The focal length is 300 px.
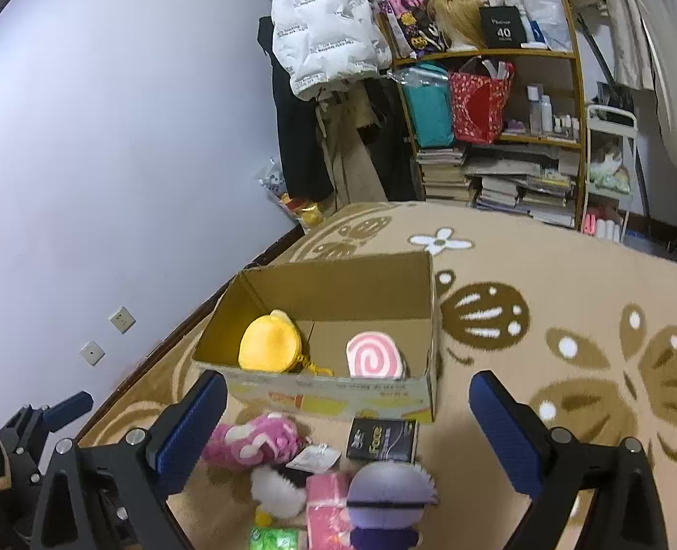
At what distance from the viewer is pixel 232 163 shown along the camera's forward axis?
1.17 meters

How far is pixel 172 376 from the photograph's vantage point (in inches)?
16.93

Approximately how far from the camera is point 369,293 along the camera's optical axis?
0.35 meters

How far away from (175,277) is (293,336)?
3.250ft

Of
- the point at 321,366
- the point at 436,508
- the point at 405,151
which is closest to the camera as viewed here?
the point at 436,508

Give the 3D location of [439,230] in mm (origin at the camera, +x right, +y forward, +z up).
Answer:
(181, 509, 81)

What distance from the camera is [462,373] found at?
290 millimetres

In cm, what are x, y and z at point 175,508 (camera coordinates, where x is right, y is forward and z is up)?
(-20.3, 23.3, -27.8)

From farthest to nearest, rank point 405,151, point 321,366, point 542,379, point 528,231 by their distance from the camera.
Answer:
point 405,151 → point 528,231 → point 321,366 → point 542,379

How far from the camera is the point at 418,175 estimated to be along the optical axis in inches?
45.58

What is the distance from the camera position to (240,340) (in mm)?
360

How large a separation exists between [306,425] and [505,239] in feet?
1.35

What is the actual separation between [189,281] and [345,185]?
787 mm

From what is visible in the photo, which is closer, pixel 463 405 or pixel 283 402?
pixel 463 405

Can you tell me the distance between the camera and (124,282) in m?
0.96

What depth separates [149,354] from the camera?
42.33 inches

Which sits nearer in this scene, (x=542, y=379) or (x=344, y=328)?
(x=542, y=379)

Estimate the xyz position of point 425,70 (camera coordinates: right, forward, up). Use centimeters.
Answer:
(30.2, 84.2, 73.3)

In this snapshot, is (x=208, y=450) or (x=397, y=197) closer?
(x=208, y=450)

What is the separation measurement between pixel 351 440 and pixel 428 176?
108.9 centimetres

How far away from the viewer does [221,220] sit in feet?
3.96

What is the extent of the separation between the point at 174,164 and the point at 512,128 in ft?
4.26

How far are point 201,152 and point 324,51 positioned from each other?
0.64 meters
